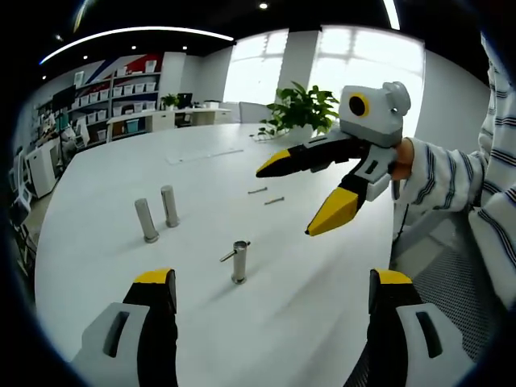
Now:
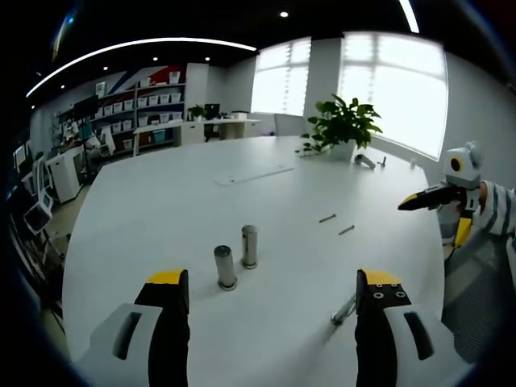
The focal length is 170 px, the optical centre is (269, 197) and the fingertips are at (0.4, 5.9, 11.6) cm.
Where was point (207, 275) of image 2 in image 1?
[137, 232]
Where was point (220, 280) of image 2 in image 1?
[145, 234]
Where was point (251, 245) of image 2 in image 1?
[169, 203]
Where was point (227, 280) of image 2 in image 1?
[148, 231]
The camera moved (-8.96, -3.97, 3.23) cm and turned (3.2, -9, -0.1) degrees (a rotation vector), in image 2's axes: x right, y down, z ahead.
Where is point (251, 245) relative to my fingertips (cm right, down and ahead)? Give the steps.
In image 1: (169, 203)
Lens distortion: too large to triangulate
Depth ≈ 20.8 cm
Right of the camera ≈ -2.3 cm
Down from the camera ≈ 6.1 cm
Offset = (right, down, depth) - fingertips = (-2.3, 6.1, 20.8) - (0.4, 5.9, 11.6) = (-2.7, 0.2, 9.2) cm
Between the fingers? no
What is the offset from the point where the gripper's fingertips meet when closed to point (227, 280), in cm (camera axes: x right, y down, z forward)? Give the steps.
In image 1: (148, 231)
Lens distortion: too large to triangulate
Depth ≈ 18.4 cm
Right of the camera ≈ -5.1 cm
Down from the camera ≈ 10.0 cm
Offset = (right, down, depth) - fingertips = (-5.1, 10.0, 18.4) - (0.4, 5.9, 11.6) = (-5.5, 4.1, 6.8) cm
Between the fingers? no
